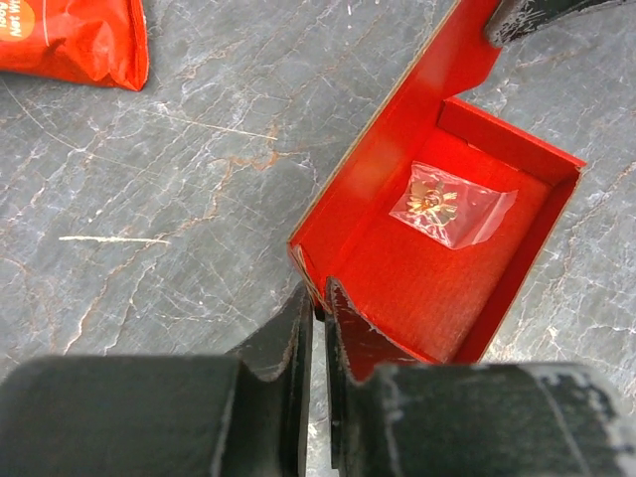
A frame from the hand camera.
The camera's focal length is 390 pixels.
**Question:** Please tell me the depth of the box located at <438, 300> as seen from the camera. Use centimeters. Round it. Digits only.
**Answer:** 21

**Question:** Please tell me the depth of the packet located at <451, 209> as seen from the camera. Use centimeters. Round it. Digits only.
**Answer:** 21

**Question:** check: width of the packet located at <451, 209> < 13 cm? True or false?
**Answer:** True

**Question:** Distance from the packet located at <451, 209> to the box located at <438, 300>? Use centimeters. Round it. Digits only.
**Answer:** 5

